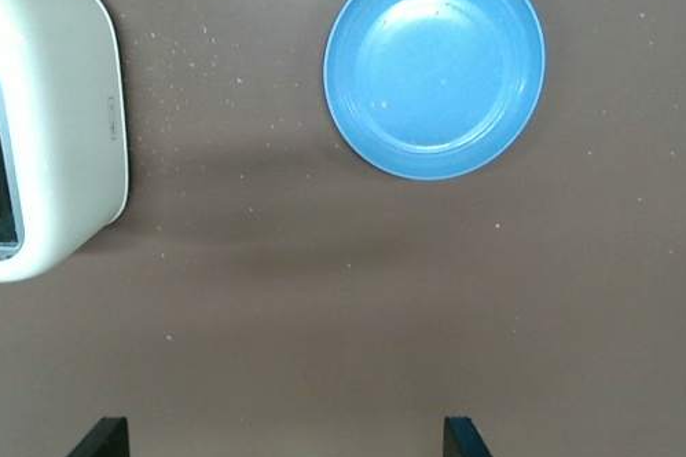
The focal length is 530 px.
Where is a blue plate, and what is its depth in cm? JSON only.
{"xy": [435, 61], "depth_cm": 49.3}
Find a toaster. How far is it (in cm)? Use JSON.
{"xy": [4, 152], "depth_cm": 36.5}
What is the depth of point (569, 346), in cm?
60.7
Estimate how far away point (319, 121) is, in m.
0.519
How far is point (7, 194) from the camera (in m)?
0.413
